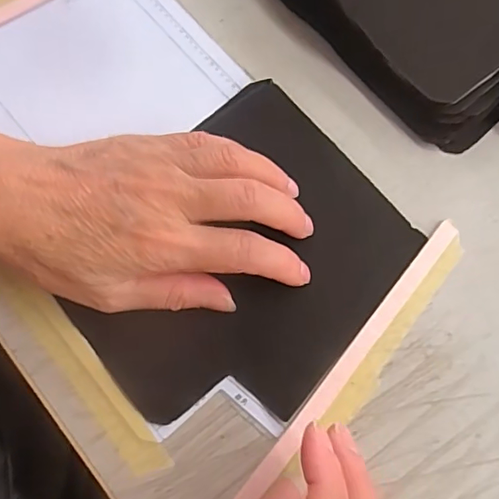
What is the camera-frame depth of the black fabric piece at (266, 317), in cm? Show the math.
Opposite edges: (342, 152), (135, 409)
Physical size across the line of sight: about 17.8 cm
Apparent size = sqrt((342 - 135)^2 + (409 - 152)^2) = 330 px
Focal length: about 510 px
Distance from the camera = focal length * physical size / apparent size = 510 * 17.8 / 330 = 27.5 cm
